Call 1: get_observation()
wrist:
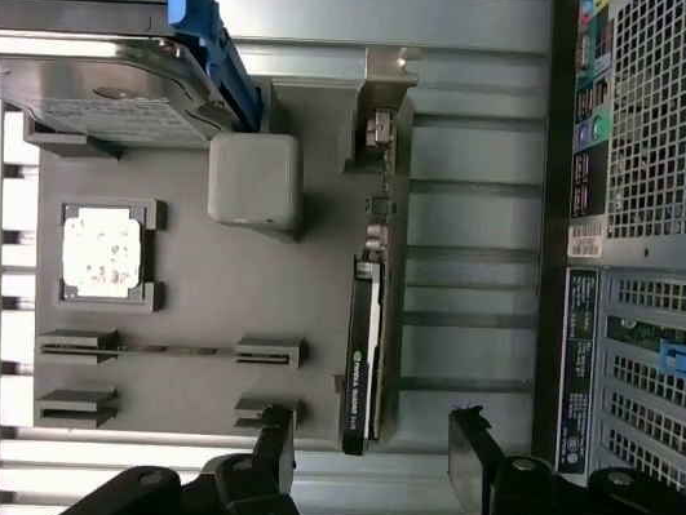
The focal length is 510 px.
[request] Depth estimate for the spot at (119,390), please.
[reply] 29.7 cm.
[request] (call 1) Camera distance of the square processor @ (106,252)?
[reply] 28.2 cm.
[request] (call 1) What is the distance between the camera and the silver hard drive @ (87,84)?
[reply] 18.2 cm.
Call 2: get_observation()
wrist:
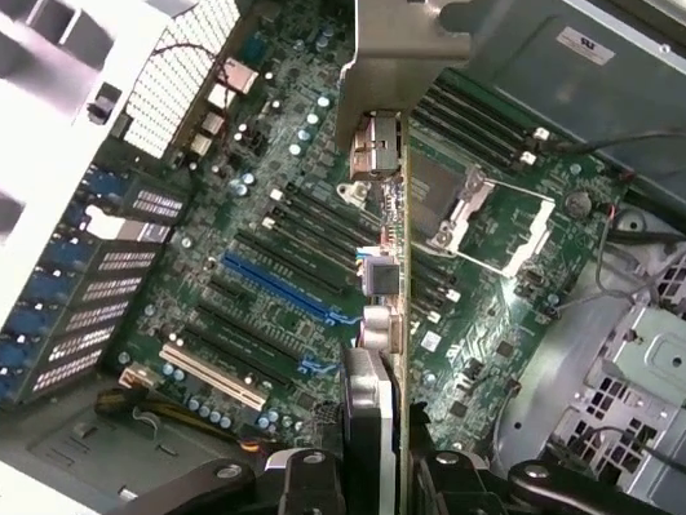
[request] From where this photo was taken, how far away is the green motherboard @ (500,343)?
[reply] 38.4 cm.
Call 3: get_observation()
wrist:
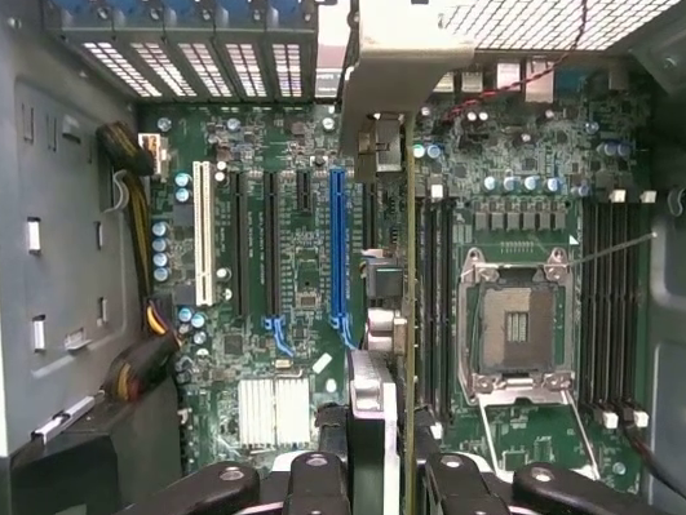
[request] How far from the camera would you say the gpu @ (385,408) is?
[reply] 12.5 cm.
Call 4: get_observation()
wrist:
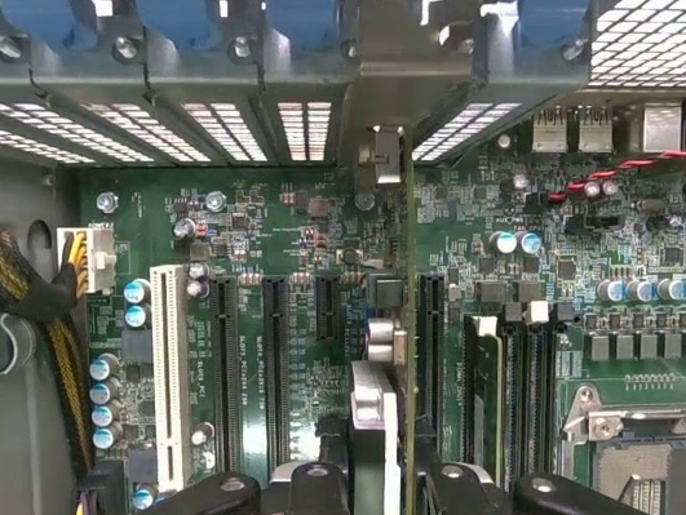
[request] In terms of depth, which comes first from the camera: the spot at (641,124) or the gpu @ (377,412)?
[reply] The gpu @ (377,412).
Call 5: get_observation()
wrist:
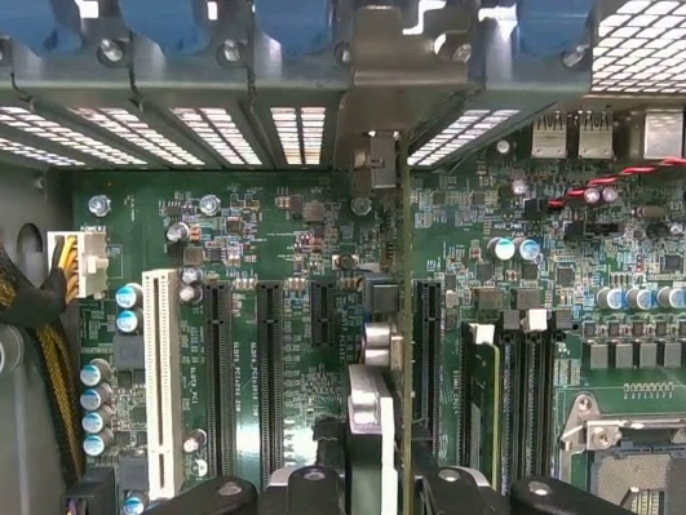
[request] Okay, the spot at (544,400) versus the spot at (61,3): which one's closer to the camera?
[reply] The spot at (61,3).
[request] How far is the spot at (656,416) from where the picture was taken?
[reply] 20.9 cm.
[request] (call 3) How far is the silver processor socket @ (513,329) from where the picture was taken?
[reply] 32.8 cm.
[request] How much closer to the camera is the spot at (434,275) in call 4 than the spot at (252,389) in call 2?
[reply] 17.8 cm.
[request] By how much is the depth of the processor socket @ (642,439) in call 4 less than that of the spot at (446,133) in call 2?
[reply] 17.3 cm.
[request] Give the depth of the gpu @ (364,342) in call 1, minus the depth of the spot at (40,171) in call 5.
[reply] 4.2 cm.
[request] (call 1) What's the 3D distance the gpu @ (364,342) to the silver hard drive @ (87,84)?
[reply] 14.8 cm.
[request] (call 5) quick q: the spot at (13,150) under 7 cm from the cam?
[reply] No.
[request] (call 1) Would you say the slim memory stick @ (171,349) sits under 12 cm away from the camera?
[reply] No.
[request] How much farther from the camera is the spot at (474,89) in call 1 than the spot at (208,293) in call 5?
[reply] 11.1 cm.
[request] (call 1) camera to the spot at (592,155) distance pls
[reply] 26.6 cm.
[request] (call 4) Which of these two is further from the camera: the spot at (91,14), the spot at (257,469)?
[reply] The spot at (257,469).
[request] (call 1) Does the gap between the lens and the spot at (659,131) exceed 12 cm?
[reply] Yes.
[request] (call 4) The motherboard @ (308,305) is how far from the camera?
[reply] 20.2 cm.
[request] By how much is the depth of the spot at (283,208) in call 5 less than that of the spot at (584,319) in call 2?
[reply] 19.9 cm.
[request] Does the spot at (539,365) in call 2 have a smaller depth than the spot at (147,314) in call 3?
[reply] No.
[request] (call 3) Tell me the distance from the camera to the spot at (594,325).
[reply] 33.0 cm.
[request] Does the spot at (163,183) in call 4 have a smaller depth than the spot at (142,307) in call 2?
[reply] Yes.
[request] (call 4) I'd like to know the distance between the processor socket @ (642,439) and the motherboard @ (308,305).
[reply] 15.1 cm.
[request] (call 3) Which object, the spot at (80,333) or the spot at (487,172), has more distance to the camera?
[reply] The spot at (487,172).
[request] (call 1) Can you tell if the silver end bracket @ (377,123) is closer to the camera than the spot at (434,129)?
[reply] Yes.
